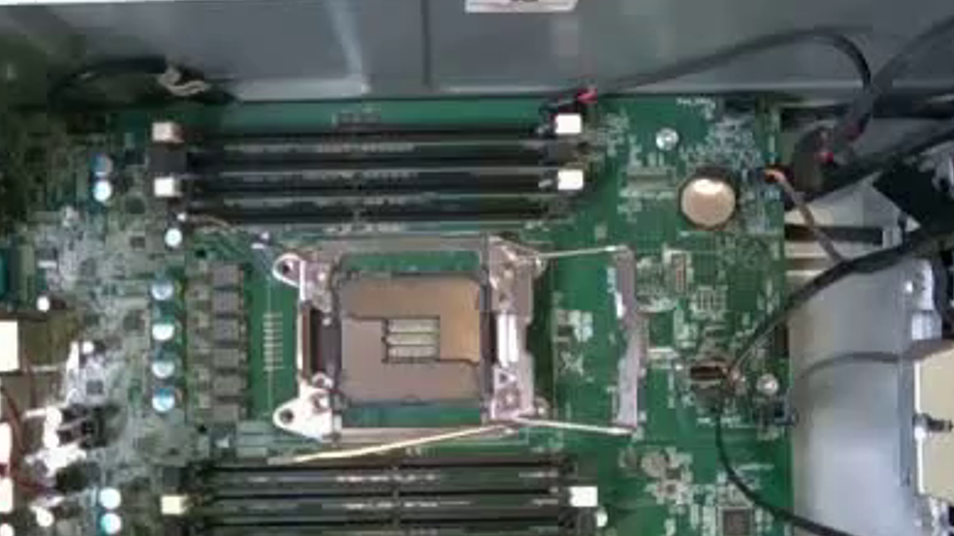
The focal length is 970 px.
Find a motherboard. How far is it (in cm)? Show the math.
Position in the image: (372, 374)
Edges: (12, 467), (785, 409)
Size in pixels = sqrt((785 - 12)^2 + (467 - 409)^2) = 775 px
Real size: about 29.0 cm
Distance from the camera = focal length * real size / size in pixels = 970 * 29.0 / 775 = 36.3 cm
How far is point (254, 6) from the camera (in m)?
0.254
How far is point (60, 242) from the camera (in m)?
0.368
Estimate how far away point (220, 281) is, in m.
0.363
